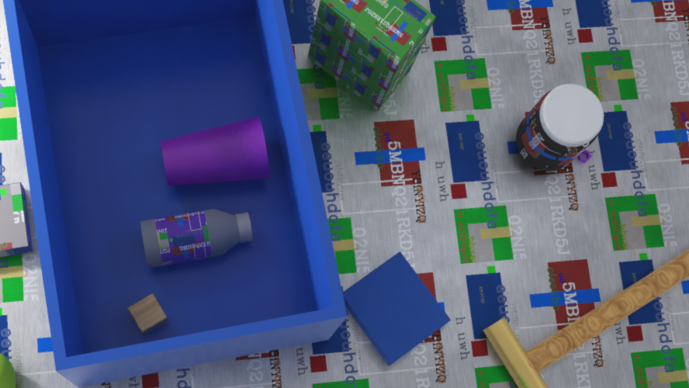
[INFO] the spot at pixel (94, 380) depth estimate (centimetres): 111
[INFO] the block seen at (147, 314) / the jar seen at (559, 126) distance (centimetres): 46
[INFO] the spot at pixel (627, 155) camera distance (centimetres): 127
[INFO] the jar seen at (559, 126) observed depth (centimetres): 116
[INFO] range to the box seen at (369, 43) (centimetres): 112
[INFO] depth reading for the block seen at (147, 314) (centimetres): 114
